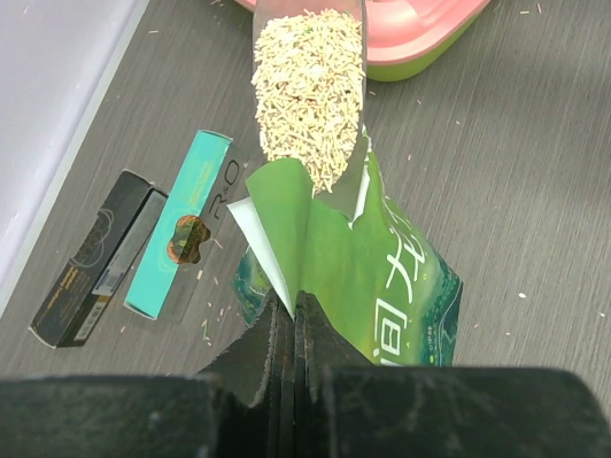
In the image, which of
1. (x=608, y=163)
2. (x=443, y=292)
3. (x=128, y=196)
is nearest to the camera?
(x=443, y=292)

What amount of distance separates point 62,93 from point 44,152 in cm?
7.5

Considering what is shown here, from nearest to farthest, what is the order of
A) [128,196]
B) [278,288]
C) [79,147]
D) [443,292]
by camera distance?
[278,288] < [443,292] < [128,196] < [79,147]

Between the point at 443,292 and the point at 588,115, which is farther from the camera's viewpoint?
the point at 588,115

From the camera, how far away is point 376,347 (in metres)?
0.20

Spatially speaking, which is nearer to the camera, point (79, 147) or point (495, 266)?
point (495, 266)

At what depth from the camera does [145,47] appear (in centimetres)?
55.8

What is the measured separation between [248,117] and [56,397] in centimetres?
48.6

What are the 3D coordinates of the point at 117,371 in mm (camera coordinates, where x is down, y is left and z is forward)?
(147, 194, 458)

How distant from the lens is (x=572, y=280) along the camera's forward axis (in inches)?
14.91

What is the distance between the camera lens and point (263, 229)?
0.456 feet

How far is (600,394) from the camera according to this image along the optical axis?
1.155 feet

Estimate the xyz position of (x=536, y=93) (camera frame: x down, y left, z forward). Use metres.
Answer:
(-0.128, -0.218, 0.427)

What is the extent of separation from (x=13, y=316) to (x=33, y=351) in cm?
5.3

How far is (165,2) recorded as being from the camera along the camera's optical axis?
0.57 m

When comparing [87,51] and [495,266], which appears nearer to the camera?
[495,266]

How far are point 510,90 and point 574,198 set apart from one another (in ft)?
0.39

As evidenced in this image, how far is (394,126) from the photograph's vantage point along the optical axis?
453 millimetres

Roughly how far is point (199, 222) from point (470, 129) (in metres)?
0.27

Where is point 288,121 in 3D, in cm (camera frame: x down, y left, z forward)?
(-5.2, 0.8, 21.9)

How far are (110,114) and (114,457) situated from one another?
58.2 cm

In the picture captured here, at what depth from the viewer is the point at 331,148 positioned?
0.713ft

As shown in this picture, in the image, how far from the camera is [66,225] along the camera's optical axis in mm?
520
